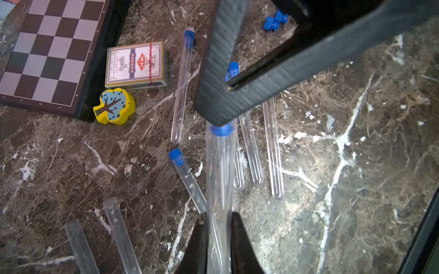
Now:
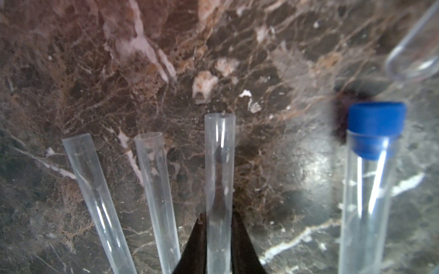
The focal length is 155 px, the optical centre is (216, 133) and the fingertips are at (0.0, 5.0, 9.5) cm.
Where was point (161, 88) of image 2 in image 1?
[112, 178]
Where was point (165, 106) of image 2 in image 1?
[115, 185]
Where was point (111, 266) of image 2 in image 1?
out of view
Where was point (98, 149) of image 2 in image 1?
[83, 226]
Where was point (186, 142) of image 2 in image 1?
[127, 195]
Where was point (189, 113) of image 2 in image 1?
[125, 182]
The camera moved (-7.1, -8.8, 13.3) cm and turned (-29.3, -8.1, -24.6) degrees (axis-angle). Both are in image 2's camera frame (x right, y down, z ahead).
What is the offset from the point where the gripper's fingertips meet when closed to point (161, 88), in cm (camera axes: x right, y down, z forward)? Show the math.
Same point in image 1: (112, 178)
Lens distortion: small, but non-square pixels can throw off triangulation
Depth by eye ≈ 8.9 cm
Right of the camera ≈ -3.1 cm
Down from the camera ≈ -2.4 cm
From the fingertips = (right, down, depth) - fingertips = (-3.1, -2.4, 8.9) - (0.0, 5.0, 9.5) = (-3.1, -7.4, -0.6) cm
Is that point where the fingertips would close? no
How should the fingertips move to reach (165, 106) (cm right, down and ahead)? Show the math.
Same point in image 1: (115, 185)
Lens distortion: small, but non-square pixels can throw off triangulation
Depth by eye ≈ 9.1 cm
Right of the camera ≈ -2.9 cm
Down from the camera ≈ -1.4 cm
From the fingertips = (right, down, depth) - fingertips = (-2.9, -1.4, 9.1) - (0.0, 5.0, 9.5) = (-2.9, -6.4, -0.4) cm
Is that point where the fingertips would close? no
